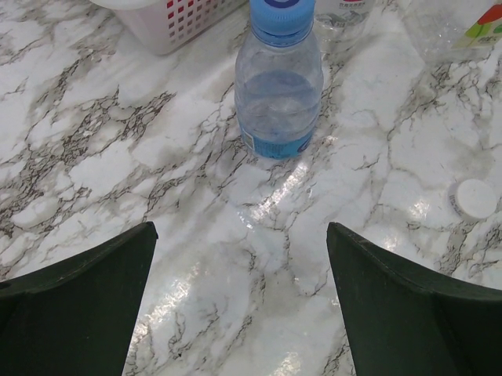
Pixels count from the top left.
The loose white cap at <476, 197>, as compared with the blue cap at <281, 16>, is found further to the right in the image.
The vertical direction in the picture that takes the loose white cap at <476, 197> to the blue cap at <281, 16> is up.
